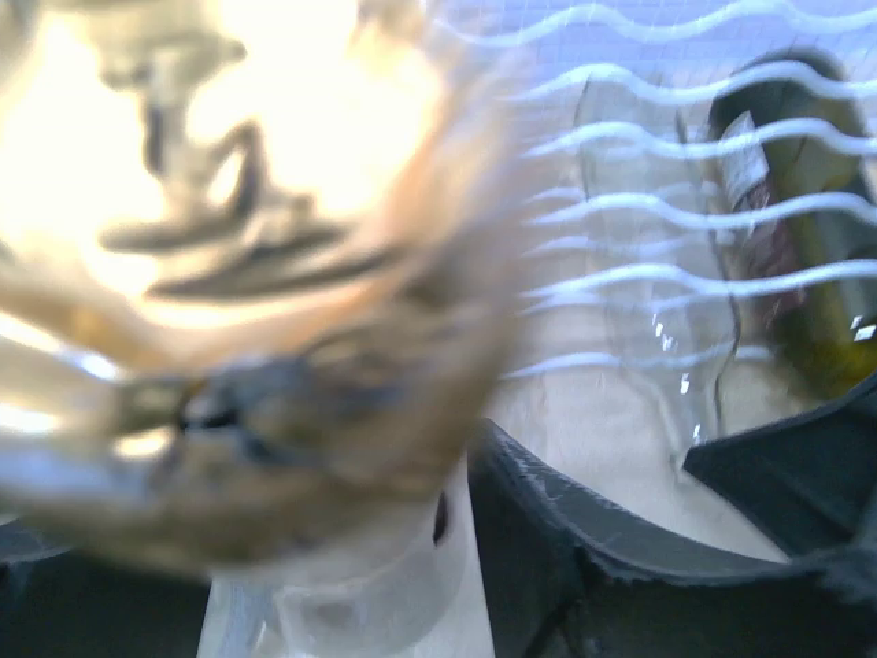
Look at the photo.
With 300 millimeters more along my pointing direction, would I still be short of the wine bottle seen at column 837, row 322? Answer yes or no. no
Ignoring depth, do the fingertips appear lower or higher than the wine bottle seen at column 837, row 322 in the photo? lower
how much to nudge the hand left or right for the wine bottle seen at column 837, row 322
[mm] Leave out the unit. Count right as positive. 237
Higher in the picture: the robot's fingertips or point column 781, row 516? the robot's fingertips
